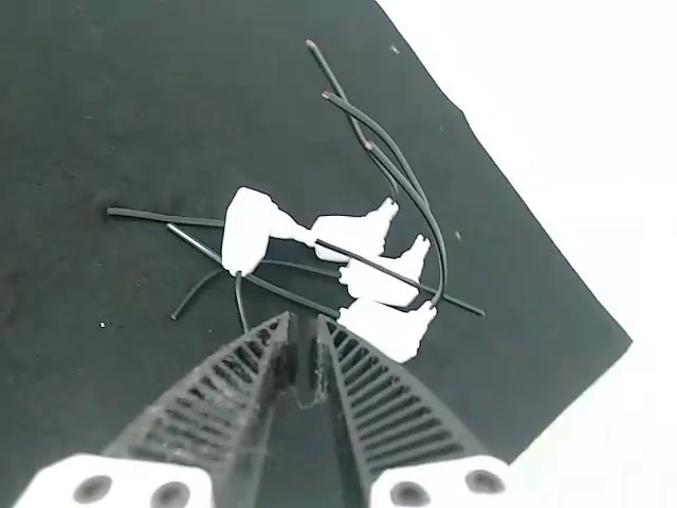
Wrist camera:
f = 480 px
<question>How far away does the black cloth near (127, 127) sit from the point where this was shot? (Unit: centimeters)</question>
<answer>Approx. 32.3 cm.</answer>
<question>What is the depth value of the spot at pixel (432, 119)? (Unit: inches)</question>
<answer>Approx. 19.7 in.</answer>
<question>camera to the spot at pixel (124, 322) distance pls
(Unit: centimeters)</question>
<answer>Approx. 26.2 cm.</answer>
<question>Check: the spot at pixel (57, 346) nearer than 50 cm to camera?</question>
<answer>Yep.</answer>
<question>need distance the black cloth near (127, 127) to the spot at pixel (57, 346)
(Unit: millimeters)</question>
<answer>Approx. 153 mm.</answer>
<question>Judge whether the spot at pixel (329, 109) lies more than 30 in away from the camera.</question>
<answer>Nope.</answer>
